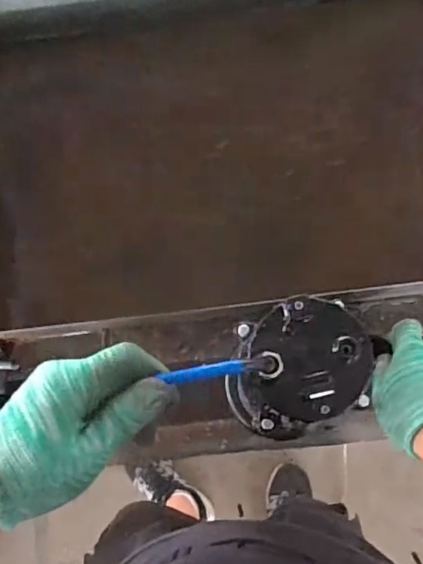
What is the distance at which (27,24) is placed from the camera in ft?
2.613

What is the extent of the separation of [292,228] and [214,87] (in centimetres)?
23.0

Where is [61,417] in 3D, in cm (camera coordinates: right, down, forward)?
(-8.6, 7.8, 30.3)

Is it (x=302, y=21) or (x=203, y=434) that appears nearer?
(x=203, y=434)

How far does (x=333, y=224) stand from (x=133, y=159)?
316mm

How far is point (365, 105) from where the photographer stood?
835 millimetres

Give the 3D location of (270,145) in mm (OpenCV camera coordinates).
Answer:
(85, -192, 869)

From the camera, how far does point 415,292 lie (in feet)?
1.998

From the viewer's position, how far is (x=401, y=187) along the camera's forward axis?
0.838 m

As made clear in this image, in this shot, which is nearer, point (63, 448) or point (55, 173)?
point (63, 448)

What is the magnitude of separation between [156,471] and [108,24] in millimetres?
930

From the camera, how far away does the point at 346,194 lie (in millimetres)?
860

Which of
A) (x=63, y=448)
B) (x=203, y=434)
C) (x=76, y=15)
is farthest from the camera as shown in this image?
(x=76, y=15)

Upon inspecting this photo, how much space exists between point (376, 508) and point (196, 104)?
3.197ft

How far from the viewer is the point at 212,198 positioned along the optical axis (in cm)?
88.6

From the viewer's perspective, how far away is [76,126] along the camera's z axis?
2.792ft

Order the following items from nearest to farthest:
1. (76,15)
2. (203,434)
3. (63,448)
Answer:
(63,448), (203,434), (76,15)

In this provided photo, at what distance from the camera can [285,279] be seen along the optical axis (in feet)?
2.879

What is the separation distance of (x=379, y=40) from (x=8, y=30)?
49.2cm

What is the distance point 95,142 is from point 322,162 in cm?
33.7

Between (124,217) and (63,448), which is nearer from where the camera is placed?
(63,448)

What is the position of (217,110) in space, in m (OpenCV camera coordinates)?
(0.006, -0.240, 0.865)

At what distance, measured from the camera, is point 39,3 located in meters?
0.746
